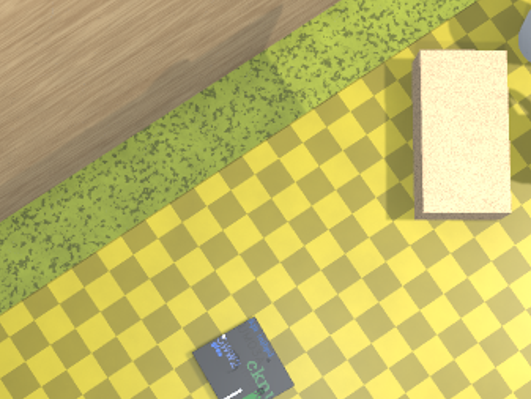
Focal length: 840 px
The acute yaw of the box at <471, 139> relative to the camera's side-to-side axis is 90 deg.
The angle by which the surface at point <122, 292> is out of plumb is 90 deg.
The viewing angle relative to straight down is 12 deg.
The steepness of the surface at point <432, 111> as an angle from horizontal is 0 deg.
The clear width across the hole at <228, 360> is 1.0 inches.
